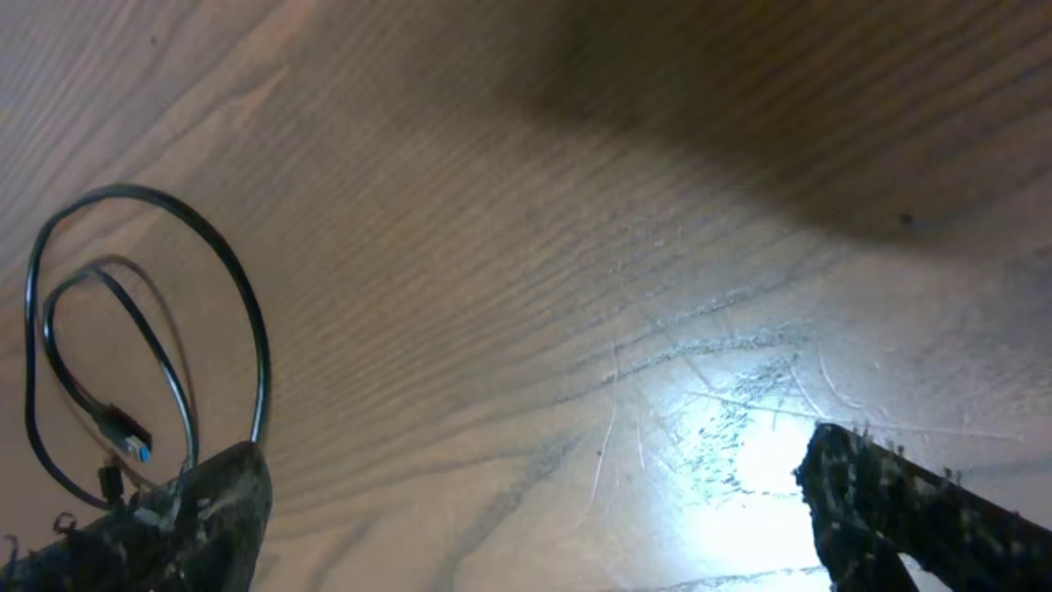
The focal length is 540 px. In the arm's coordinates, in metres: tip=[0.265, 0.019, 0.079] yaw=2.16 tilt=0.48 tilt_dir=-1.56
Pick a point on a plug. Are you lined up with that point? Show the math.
Plug: at (119, 426)
Where the gripper would land: (631, 356)
Error right in the picture ~ -0.300 m
Error up in the picture ~ -0.083 m
Picture right, in the arm's axes = (cos(yaw), sin(yaw)) = (cos(2.16), sin(2.16)) = (-0.556, 0.831)
Picture up, in the arm's axes = (-sin(yaw), cos(yaw)) = (-0.831, -0.556)
Move = error right * picture right + error up * picture up = -0.300 * (-0.556, 0.831) + (-0.083) * (-0.831, -0.556) = (0.236, -0.203) m
Target = tip + move = (0.265, 0.019) + (0.236, -0.203) = (0.501, -0.184) m
Distance to move = sqrt(0.236**2 + (-0.203)**2) = 0.311 m
Lined up (within 0.02 m)? 0.311 >= 0.02, so no
